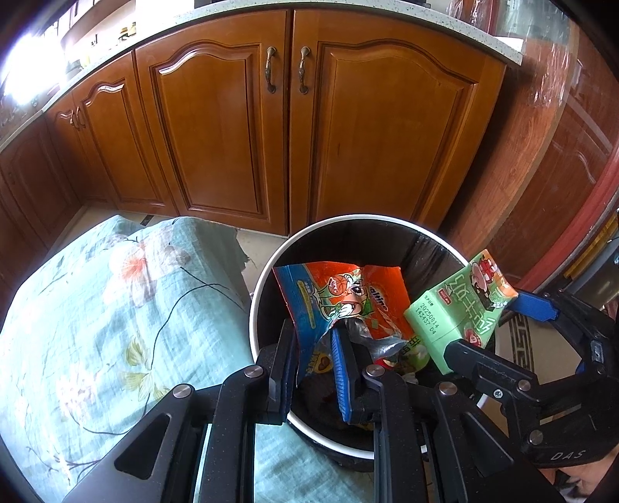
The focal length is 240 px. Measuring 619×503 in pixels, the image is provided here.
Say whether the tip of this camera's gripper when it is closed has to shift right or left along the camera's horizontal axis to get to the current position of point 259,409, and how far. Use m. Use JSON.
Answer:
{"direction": "left", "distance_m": 0.017}

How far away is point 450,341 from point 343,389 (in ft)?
0.290

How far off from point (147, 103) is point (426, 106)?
2.293 ft

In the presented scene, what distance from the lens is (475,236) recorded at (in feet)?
1.792

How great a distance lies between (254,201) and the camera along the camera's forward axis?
26.29 inches

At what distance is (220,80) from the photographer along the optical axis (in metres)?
0.383

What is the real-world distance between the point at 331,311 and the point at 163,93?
2.228 ft

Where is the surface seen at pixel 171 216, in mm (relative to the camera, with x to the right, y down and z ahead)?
(-545, -185, 797)

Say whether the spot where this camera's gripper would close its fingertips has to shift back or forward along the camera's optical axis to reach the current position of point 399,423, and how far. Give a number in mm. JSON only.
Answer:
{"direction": "back", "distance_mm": 77}

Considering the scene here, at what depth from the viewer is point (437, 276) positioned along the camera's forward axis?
0.625 feet

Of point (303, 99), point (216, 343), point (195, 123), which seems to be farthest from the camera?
point (195, 123)

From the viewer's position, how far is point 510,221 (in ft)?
1.299

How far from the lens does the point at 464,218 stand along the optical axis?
1.941 ft

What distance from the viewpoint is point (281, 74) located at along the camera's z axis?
14.38 inches

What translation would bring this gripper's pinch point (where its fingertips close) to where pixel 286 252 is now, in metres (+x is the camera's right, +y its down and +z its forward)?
(-0.020, -0.044, 0.048)

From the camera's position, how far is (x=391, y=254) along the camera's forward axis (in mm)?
198

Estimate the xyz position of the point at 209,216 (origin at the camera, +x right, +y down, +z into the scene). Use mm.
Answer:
(-356, -165, 758)

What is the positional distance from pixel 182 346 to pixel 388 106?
0.502 meters

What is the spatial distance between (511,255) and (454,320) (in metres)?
0.494

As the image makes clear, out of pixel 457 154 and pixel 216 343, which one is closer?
pixel 216 343

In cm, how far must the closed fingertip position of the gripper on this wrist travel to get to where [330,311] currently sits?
2.1

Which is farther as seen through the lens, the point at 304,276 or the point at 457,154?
the point at 457,154

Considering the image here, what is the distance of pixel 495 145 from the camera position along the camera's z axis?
0.408 m

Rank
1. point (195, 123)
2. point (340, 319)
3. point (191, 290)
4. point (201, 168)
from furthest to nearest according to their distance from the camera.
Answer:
point (201, 168)
point (195, 123)
point (191, 290)
point (340, 319)

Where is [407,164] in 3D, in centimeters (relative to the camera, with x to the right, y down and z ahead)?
(21.2, -22.5, 47.6)

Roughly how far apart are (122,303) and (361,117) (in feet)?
1.638

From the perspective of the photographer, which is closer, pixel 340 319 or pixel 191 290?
pixel 340 319
